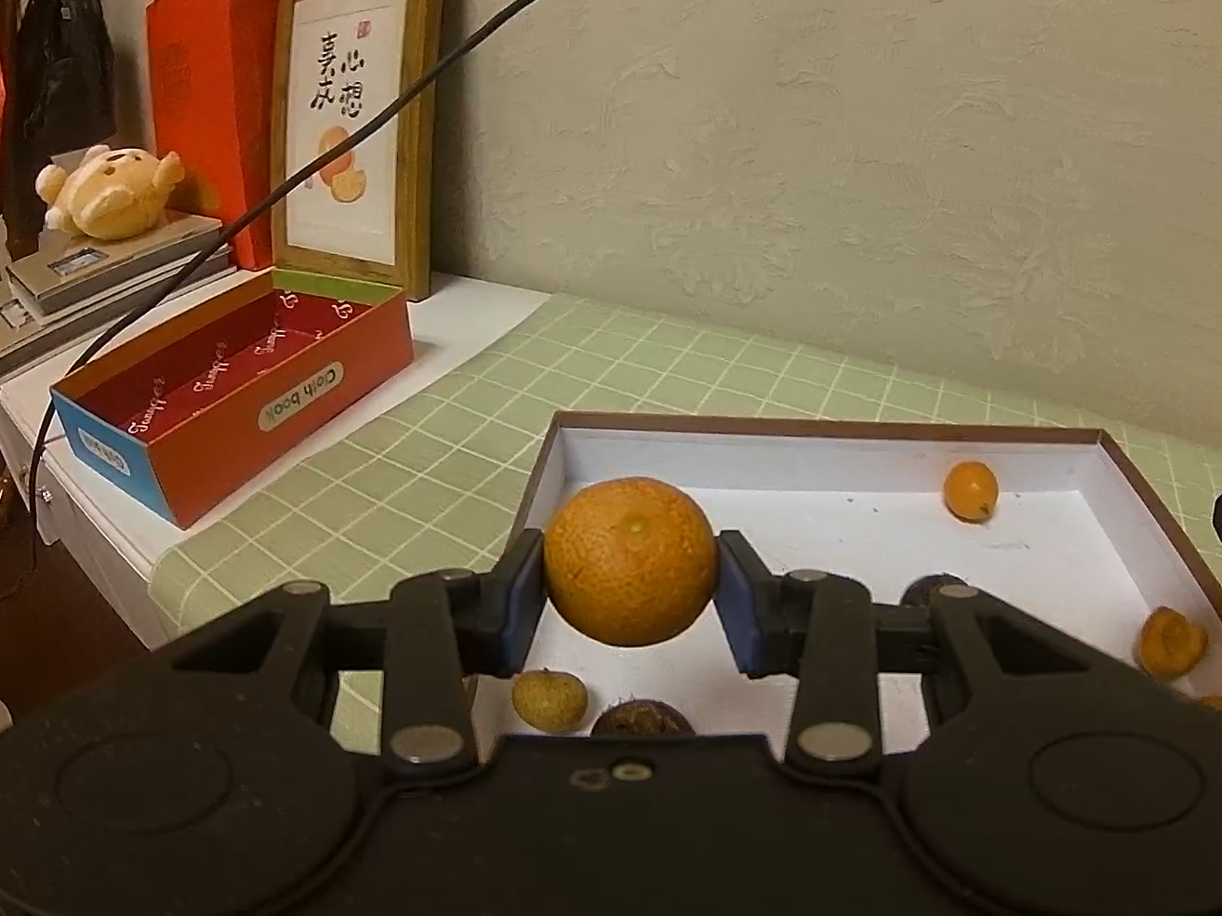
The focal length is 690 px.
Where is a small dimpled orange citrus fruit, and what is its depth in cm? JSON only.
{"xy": [631, 549], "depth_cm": 13.1}
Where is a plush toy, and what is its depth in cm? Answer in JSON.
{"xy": [115, 196], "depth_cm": 60.9}
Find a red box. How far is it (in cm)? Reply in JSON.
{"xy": [166, 390], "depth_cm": 46.3}
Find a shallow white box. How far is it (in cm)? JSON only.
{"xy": [1081, 545], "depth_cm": 32.4}
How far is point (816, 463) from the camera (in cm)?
36.8
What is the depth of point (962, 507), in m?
0.343
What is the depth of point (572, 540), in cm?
13.6
